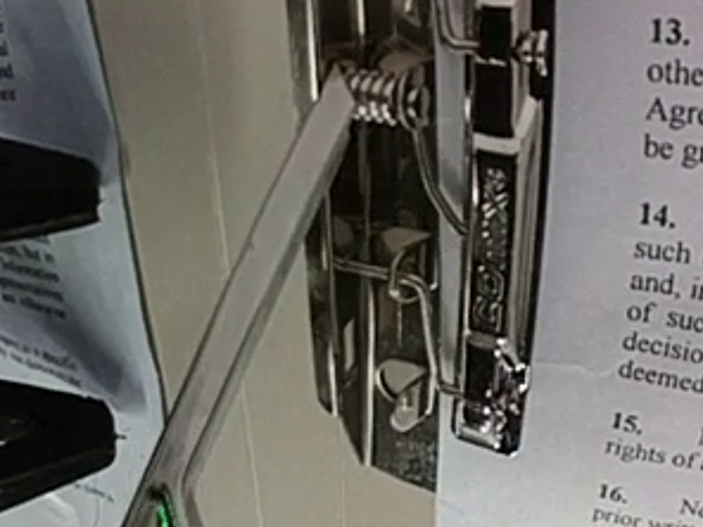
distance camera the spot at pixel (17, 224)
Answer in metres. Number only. 0.12
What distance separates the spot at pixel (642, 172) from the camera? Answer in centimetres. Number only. 9
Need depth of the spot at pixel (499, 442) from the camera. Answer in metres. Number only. 0.12
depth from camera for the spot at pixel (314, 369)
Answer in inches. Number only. 5
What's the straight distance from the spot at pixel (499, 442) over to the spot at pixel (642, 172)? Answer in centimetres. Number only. 5
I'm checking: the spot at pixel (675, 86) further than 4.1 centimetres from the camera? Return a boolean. True
